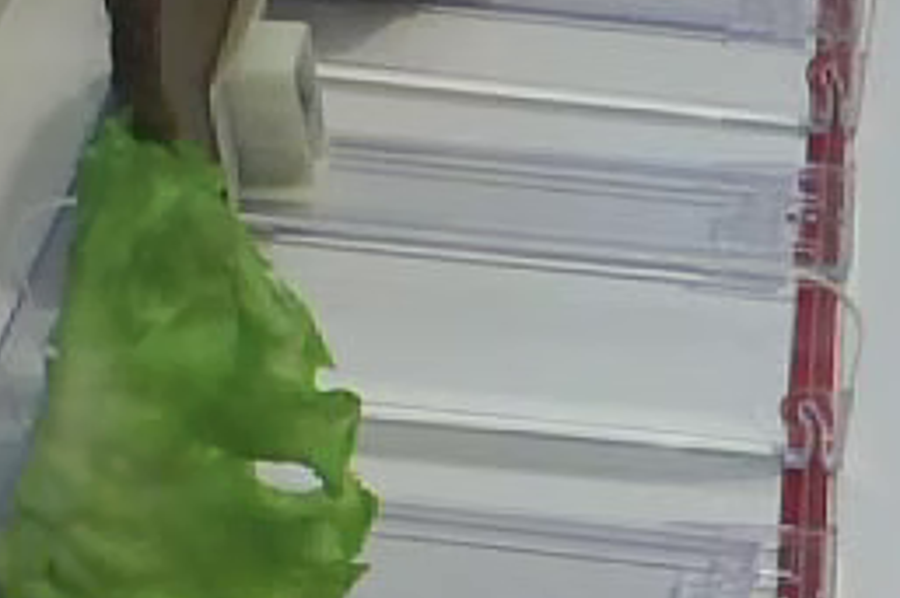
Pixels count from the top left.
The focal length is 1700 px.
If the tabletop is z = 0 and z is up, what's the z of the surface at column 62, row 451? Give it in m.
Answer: 0.056
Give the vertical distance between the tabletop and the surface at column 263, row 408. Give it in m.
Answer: 0.073
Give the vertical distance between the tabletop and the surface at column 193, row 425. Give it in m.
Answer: 0.067
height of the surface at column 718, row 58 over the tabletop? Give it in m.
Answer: 0.000
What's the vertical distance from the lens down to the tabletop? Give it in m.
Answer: 0.289
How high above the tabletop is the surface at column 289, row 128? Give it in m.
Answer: 0.029
